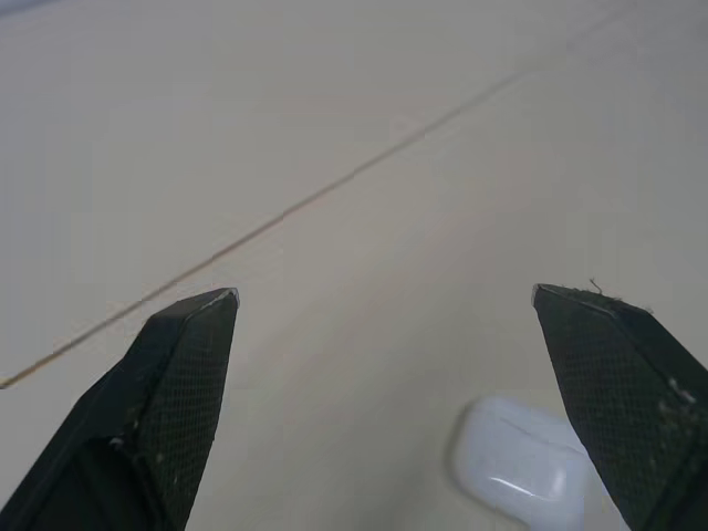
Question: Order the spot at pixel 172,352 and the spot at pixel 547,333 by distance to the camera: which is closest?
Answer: the spot at pixel 172,352

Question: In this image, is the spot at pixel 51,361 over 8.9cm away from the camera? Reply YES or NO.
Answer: YES

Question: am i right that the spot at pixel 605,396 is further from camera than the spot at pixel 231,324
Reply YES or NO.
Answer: NO

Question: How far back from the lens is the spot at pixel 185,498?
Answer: about 6.9cm

